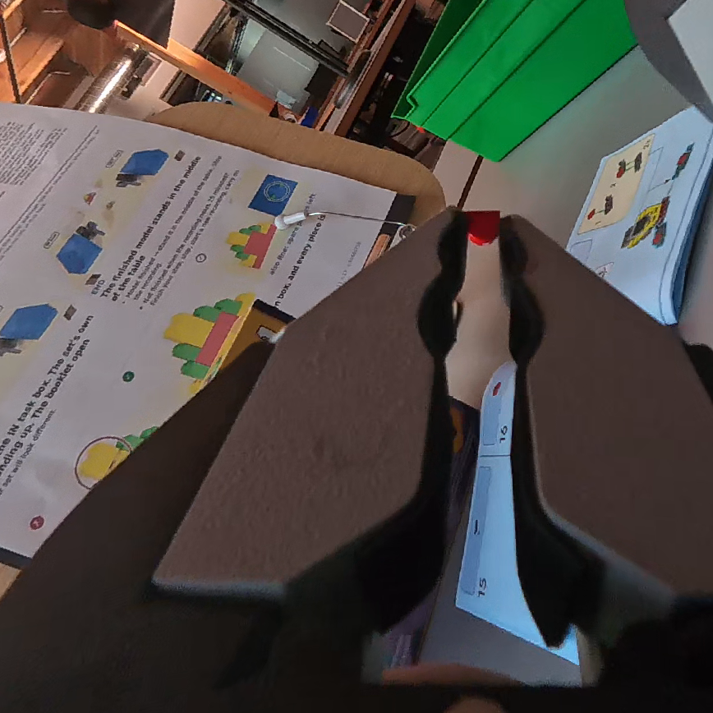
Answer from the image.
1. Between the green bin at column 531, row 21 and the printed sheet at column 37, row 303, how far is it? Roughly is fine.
37 cm
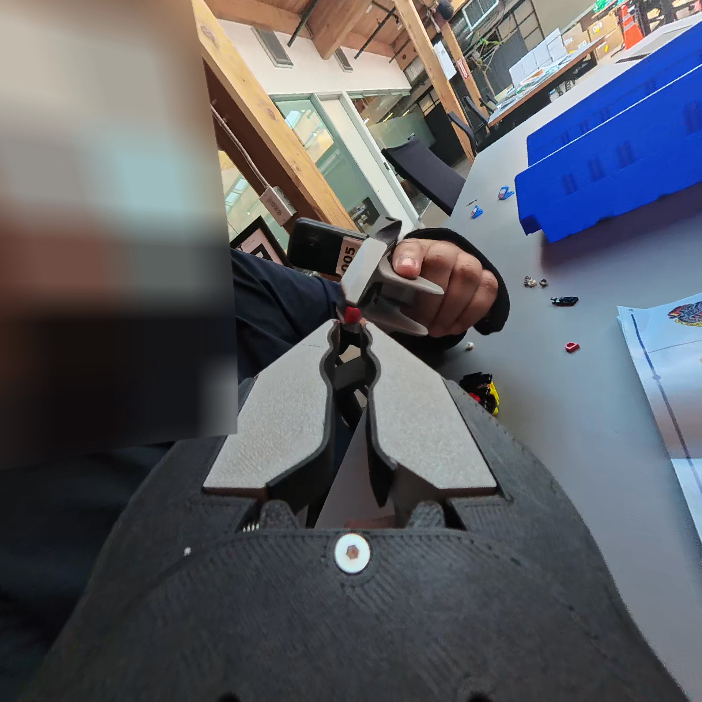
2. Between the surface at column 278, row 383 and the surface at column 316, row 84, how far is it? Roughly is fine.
510 cm
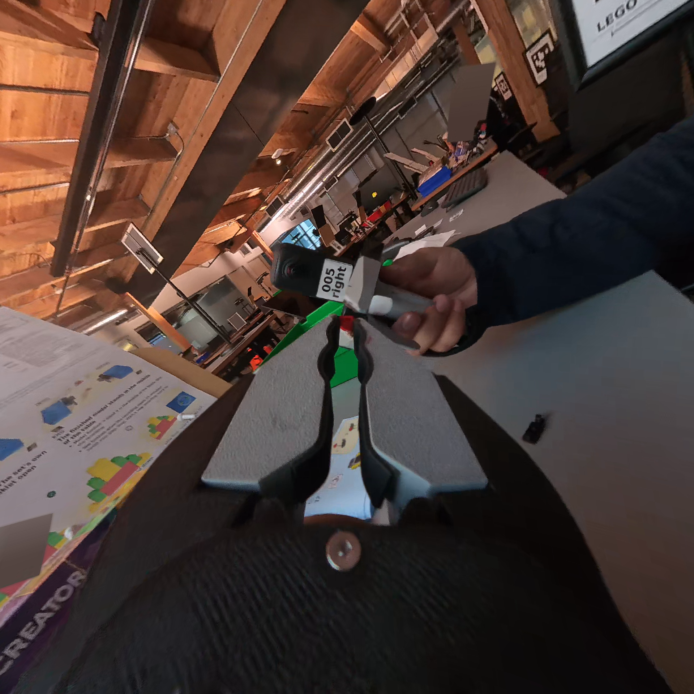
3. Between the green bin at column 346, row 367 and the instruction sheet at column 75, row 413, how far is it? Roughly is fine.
35 cm
